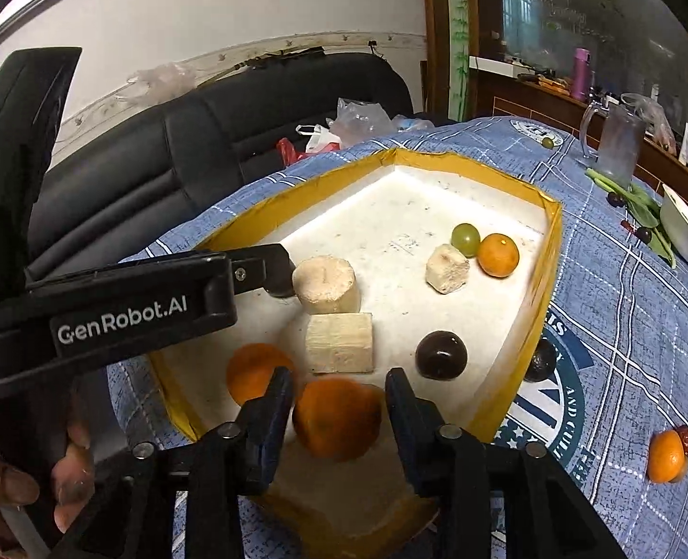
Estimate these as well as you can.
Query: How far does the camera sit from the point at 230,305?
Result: around 73 mm
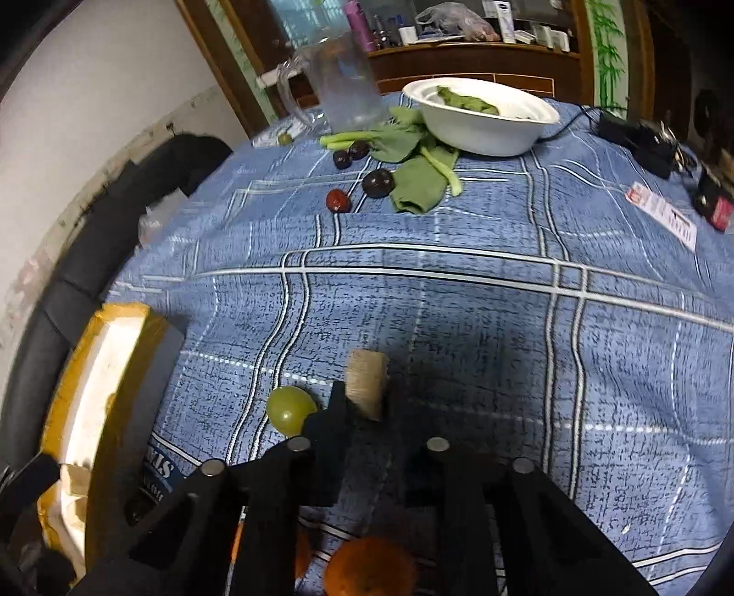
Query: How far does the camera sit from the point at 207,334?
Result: around 188 mm
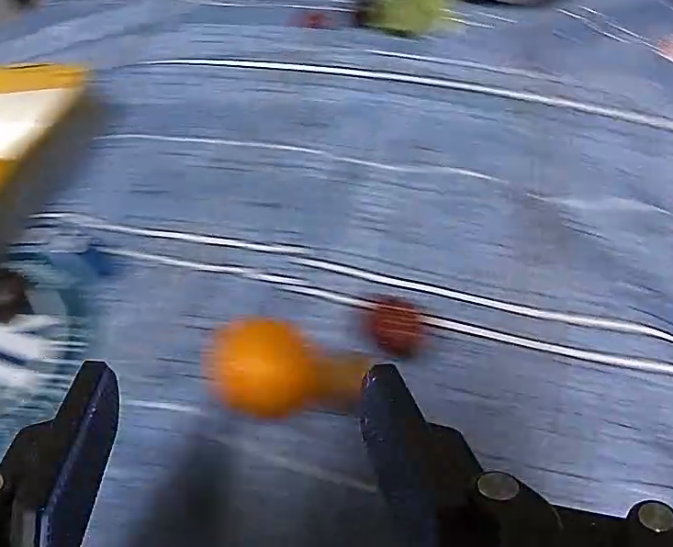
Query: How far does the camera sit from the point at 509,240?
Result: around 239 mm
